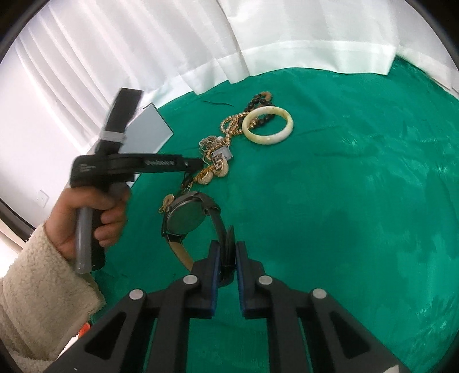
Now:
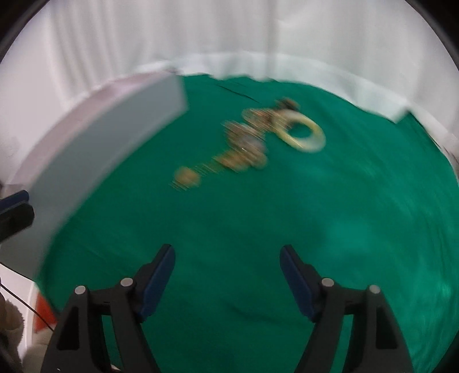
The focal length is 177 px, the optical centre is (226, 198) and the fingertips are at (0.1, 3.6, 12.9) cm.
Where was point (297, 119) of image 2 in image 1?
[262, 112]
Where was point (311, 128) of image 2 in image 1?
[281, 116]
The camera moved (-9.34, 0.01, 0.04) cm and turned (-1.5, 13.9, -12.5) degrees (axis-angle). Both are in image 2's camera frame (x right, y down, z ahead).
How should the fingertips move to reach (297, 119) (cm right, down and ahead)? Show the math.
Same point in image 1: (262, 112)
Lens distortion: significant, but it mostly cancels in the depth
Corrected for the turn = (262, 112) rotated by (1.5, -13.9, 12.5) degrees = (237, 114)
Disparity in x = 237 - 297 = -60 px
Pixels from centre = 237 - 226 = 11 px
Depth = (focal length * move right - pixels from centre * move ahead) / disparity = (177 * (-9.34) - 11 * 0.04) / (-60) = (-1653.18 - 0.44) / (-60) = -1653.62 / (-60) = 27.6 cm
Right of the camera ~ 12.6 cm
Down from the camera ~ -14.1 cm
From the fingertips = (right, down, depth) - fingertips = (12.6, -14.1, 27.6) - (0.1, 3.6, 12.9) = (12.5, -17.7, 14.7) cm
Would closing now pinch that exact spot? no
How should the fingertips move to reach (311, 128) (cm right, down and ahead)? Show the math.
Same point in image 1: (281, 116)
Lens distortion: too large to triangulate
Estimated depth ~ 26.2 cm
Right of the camera ~ 14.7 cm
Down from the camera ~ -12.1 cm
From the fingertips = (right, down, depth) - fingertips = (14.7, -12.1, 26.2) - (0.1, 3.6, 12.9) = (14.6, -15.7, 13.3) cm
Would closing now pinch that exact spot? no
